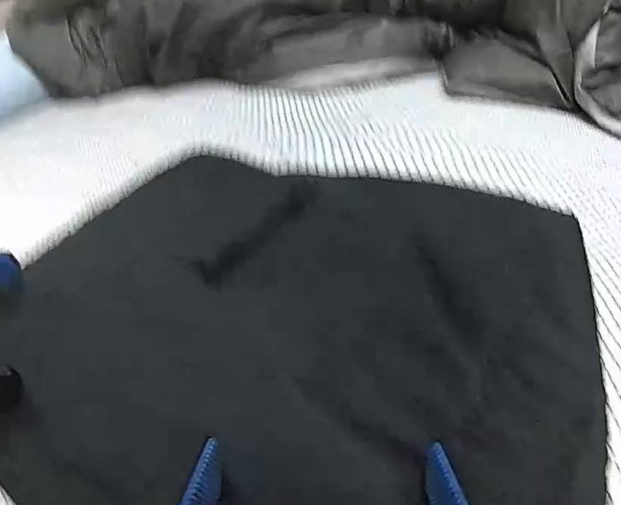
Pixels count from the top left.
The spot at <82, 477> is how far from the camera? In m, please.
0.137 metres

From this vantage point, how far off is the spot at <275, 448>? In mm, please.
138 millimetres

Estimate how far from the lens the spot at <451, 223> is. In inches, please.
9.3 inches

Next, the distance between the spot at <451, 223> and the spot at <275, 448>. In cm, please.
15.1 centimetres

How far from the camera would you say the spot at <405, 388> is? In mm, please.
157 millimetres

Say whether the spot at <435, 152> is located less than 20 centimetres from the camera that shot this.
No

